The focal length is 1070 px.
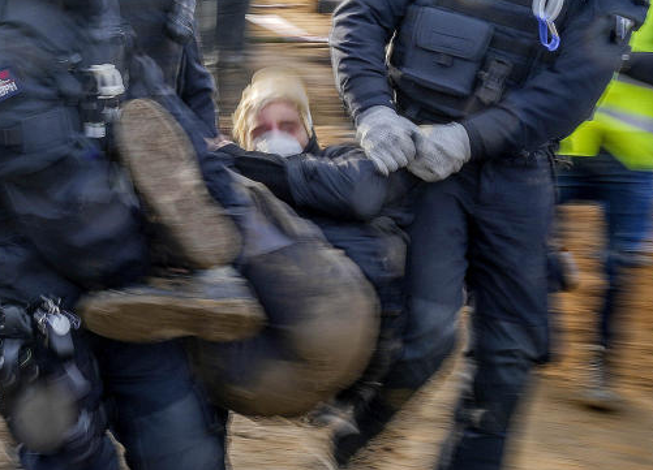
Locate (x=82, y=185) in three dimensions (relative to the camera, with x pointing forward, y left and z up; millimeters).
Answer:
(2219, 508, 103)

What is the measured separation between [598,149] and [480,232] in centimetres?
156

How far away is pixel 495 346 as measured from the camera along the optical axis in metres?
3.21

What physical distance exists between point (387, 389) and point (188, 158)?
3.89 ft

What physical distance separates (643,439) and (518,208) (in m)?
1.72

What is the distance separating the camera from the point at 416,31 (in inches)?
123

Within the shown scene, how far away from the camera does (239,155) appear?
2.86m

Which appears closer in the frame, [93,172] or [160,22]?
[93,172]

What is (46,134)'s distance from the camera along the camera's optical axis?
2.15m

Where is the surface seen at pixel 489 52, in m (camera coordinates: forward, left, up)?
(3.08, -0.46, 0.52)

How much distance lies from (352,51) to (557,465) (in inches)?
75.6

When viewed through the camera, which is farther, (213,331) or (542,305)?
(542,305)

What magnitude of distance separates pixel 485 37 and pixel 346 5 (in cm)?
44

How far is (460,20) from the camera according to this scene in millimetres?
3072

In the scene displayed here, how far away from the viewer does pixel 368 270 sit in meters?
2.88

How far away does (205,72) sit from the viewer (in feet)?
10.0

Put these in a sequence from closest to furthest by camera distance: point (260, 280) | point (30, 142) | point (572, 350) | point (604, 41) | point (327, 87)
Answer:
point (30, 142) → point (260, 280) → point (604, 41) → point (572, 350) → point (327, 87)

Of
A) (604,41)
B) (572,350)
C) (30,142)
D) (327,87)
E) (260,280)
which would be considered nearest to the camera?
(30,142)

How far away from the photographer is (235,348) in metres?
2.61

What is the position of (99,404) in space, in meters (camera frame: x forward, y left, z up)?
(2.43, 0.52, -0.39)

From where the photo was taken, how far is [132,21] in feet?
8.86

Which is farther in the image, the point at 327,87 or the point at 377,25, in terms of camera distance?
the point at 327,87

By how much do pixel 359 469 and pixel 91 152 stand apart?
2.09 metres
